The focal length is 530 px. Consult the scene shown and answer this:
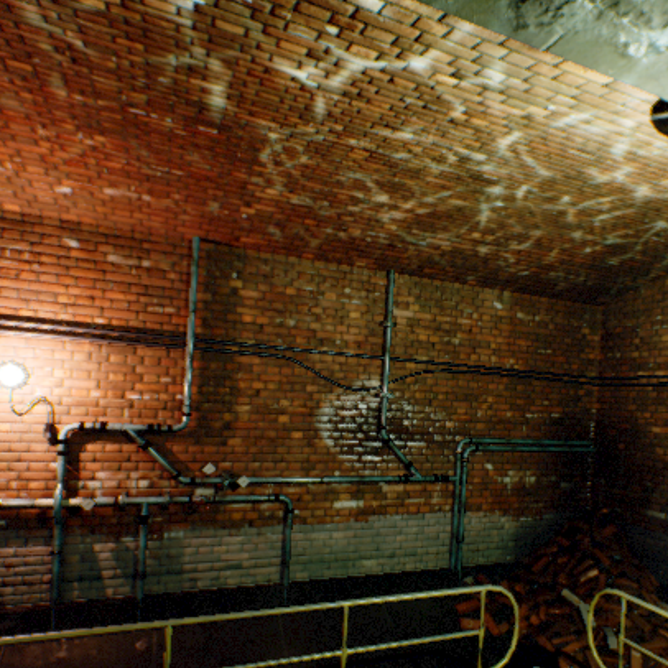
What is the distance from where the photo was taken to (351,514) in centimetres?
620

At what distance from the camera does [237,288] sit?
6.09 metres

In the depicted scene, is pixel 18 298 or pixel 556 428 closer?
pixel 18 298

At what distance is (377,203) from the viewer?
17.0 ft

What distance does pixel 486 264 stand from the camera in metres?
6.39

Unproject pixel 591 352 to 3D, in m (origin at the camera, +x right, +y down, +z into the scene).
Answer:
(3.86, 0.29, 7.50)

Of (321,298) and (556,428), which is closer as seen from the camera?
(321,298)

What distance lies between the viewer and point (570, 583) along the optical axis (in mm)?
6269

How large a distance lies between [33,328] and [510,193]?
466cm

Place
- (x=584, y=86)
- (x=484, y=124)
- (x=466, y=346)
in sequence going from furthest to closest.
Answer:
(x=466, y=346) → (x=484, y=124) → (x=584, y=86)

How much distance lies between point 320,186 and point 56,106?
1976mm

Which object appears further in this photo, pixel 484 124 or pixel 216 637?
pixel 216 637

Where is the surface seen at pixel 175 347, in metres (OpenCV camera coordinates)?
(-1.63, 0.19, 5.80)

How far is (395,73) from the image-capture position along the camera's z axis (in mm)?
3031

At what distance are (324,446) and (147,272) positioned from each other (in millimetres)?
2674

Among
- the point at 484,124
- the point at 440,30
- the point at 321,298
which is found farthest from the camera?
the point at 321,298

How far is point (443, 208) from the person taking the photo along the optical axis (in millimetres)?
5178

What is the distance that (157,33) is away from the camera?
3101 mm

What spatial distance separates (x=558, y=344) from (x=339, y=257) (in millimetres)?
3479

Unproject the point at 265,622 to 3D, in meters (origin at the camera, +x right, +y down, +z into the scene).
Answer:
(-0.73, 3.14, 5.48)

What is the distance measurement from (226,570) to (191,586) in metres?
0.38

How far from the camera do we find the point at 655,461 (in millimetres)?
6261

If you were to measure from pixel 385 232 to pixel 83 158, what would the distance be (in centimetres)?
277
